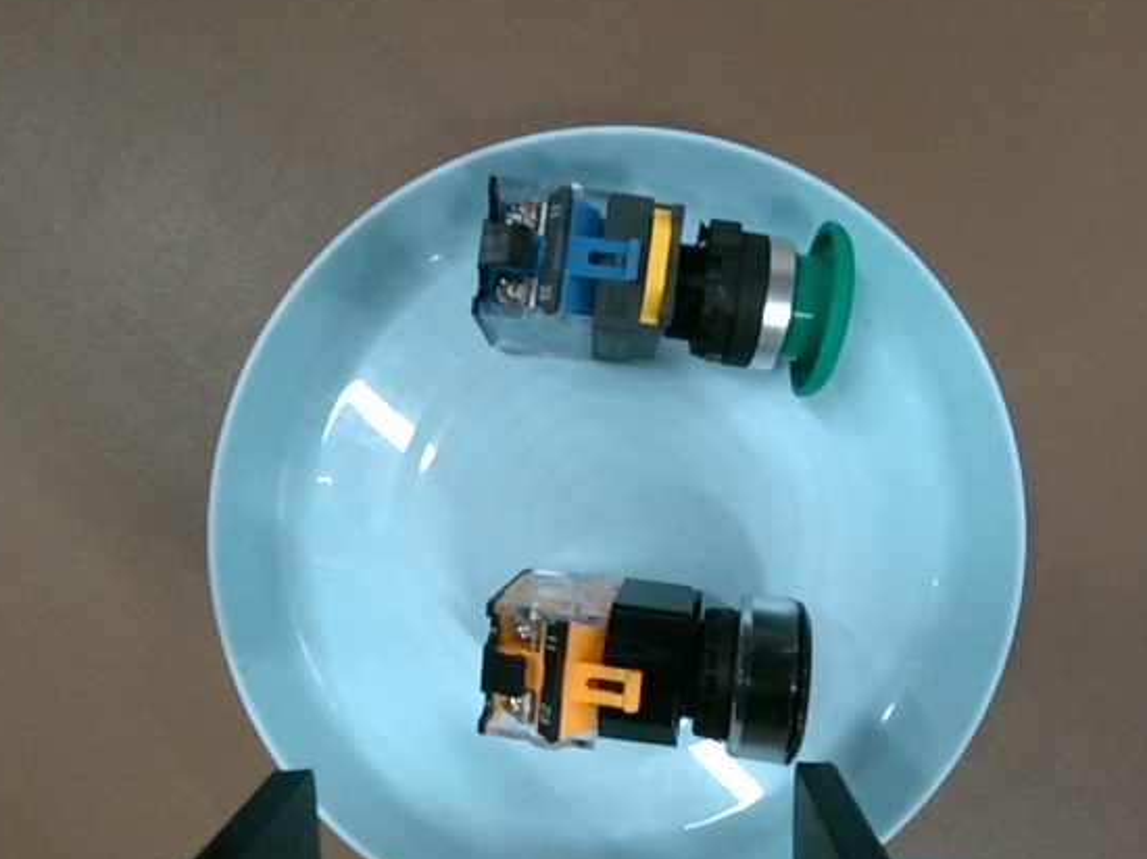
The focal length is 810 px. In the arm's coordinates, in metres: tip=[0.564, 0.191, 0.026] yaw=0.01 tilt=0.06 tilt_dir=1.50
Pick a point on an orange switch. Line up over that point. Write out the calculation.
Orange switch: pixel (637, 670)
Going straight down, the gripper lands at: (569, 724)
Gap right in the picture ≈ 0.016 m
Gap up in the picture ≈ 0.023 m
Picture right, in the arm's axes = (cos(yaw), sin(yaw)) = (cos(0.01), sin(0.01)) = (1.000, 0.010)
Picture up, in the arm's axes = (-sin(yaw), cos(yaw)) = (-0.010, 1.000)
Move = gap right × picture right + gap up × picture up = 0.016 × (1.000, 0.010) + 0.023 × (-0.010, 1.000) = (0.016, 0.023) m
Goal = tip + move = (0.564, 0.191) + (0.016, 0.023) = (0.580, 0.214) m
Distance to move = √(0.016² + 0.023²) = 0.028 m
Lined up to begin with (within 0.02 m)? 0.028 ≥ 0.02, so no
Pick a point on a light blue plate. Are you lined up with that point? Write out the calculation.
Light blue plate: pixel (374, 595)
Going straight down, the gripper lands at: (569, 724)
Gap right in the picture ≈ -0.047 m
Gap up in the picture ≈ 0.033 m
Picture right, in the arm's axes = (cos(yaw), sin(yaw)) = (cos(0.01), sin(0.01)) = (1.000, 0.010)
Picture up, in the arm's axes = (-sin(yaw), cos(yaw)) = (-0.010, 1.000)
Move = gap right × picture right + gap up × picture up = -0.047 × (1.000, 0.010) + 0.033 × (-0.010, 1.000) = (-0.047, 0.033) m
Goal = tip + move = (0.564, 0.191) + (-0.047, 0.033) = (0.517, 0.224) m
Distance to move = √((-0.047)² + 0.033²) = 0.057 m
Lined up (within 0.02 m)? 0.057 ≥ 0.02, so no
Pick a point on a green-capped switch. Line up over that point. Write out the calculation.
Green-capped switch: pixel (657, 299)
Going straight down, the gripper lands at: (569, 724)
Gap right in the picture ≈ 0.022 m
Gap up in the picture ≈ 0.098 m
Picture right, in the arm's axes = (cos(yaw), sin(yaw)) = (cos(0.01), sin(0.01)) = (1.000, 0.010)
Picture up, in the arm's axes = (-sin(yaw), cos(yaw)) = (-0.010, 1.000)
Move = gap right × picture right + gap up × picture up = 0.022 × (1.000, 0.010) + 0.098 × (-0.010, 1.000) = (0.021, 0.098) m
Goal = tip + move = (0.564, 0.191) + (0.021, 0.098) = (0.585, 0.289) m
Distance to move = √(0.021² + 0.098²) = 0.100 m
Lined up to begin with (within 0.02 m)? 0.100 ≥ 0.02, so no
